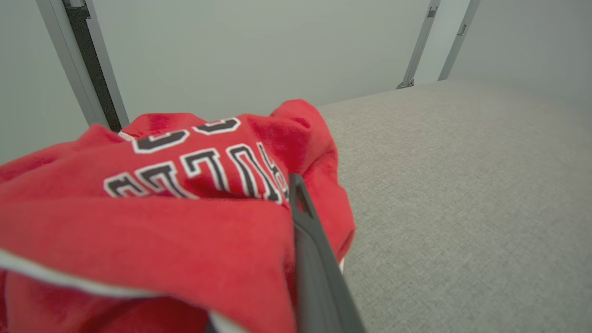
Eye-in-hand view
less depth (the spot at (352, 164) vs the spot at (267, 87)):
the spot at (352, 164)
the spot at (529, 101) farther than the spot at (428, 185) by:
11 in
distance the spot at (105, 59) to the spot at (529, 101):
35 in
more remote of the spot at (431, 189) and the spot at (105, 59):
the spot at (105, 59)
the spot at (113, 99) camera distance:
19 in
